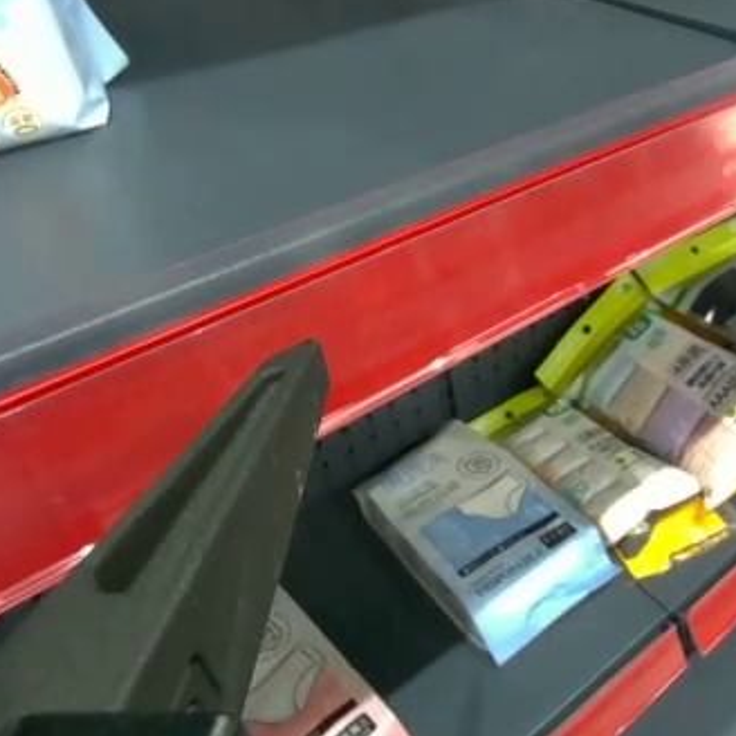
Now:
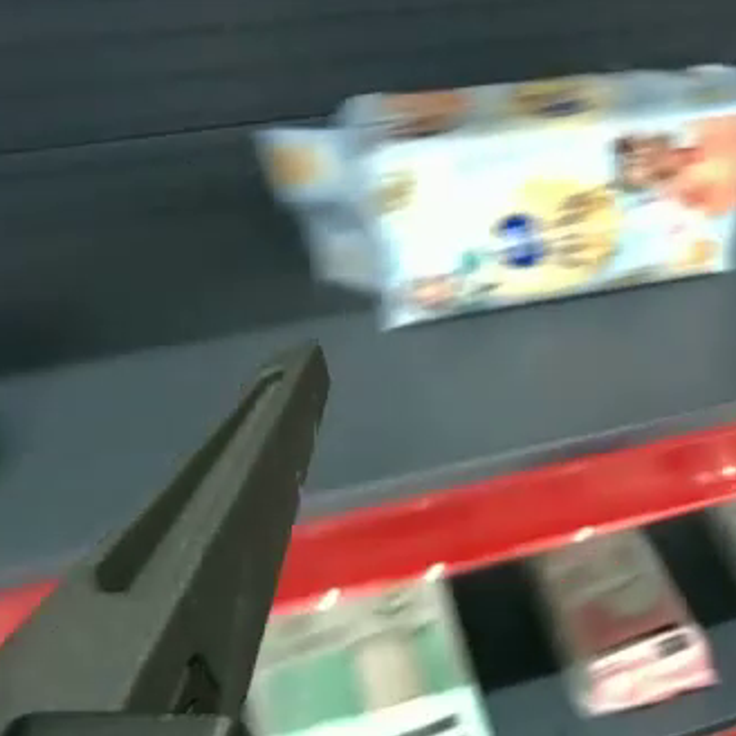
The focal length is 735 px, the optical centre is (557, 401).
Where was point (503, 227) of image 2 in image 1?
out of view
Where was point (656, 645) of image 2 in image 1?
out of view
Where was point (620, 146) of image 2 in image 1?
out of view
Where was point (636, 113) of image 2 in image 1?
out of view
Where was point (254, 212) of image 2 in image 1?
out of view
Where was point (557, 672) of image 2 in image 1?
out of view
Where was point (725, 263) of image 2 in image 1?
[69, 107]
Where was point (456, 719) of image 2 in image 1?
out of view
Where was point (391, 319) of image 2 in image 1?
out of view
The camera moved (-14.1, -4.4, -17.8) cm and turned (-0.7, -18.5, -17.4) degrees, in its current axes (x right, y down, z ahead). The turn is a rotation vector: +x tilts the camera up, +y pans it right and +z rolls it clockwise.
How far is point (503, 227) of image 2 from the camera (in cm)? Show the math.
Match in image 1: out of view, so can't triangulate
Depth ~ 38.0 cm
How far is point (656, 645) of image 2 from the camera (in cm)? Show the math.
Match in image 1: out of view, so can't triangulate
Depth ~ 67.7 cm
